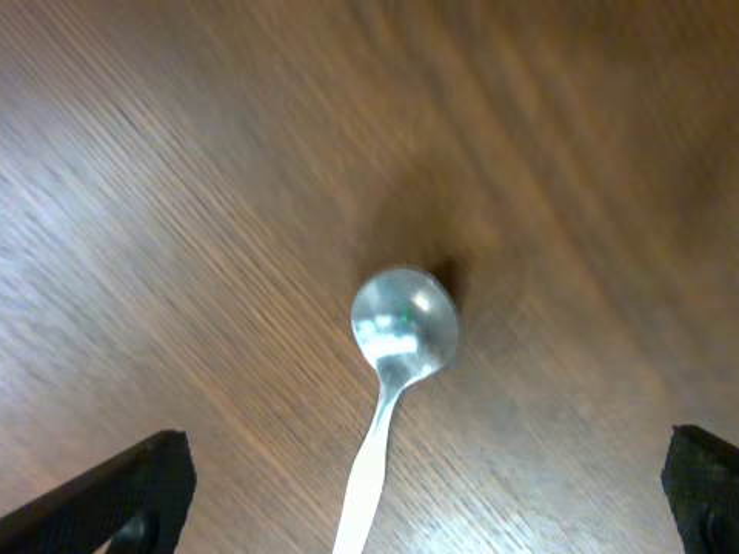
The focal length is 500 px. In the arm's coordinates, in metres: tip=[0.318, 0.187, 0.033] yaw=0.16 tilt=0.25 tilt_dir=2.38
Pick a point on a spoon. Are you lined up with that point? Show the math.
Spoon: pixel (405, 314)
Where the gripper would land: (452, 363)
Error right in the image ≈ -0.009 m
Error up in the image ≈ 0.020 m
Image right, in the arm's axes = (cos(yaw), sin(yaw)) = (cos(0.16), sin(0.16)) = (0.987, 0.159)
Image up, in the arm's axes = (-sin(yaw), cos(yaw)) = (-0.159, 0.987)
Move = error right × image right + error up × image up = -0.009 × (0.987, 0.159) + 0.020 × (-0.159, 0.987) = (-0.012, 0.018) m
New position = tip + move = (0.318, 0.187) + (-0.012, 0.018) = (0.306, 0.205) m
Distance to move = √((-0.012)² + 0.018²) = 0.022 m
Lined up (within 0.02 m)? 0.022 ≥ 0.02, so no
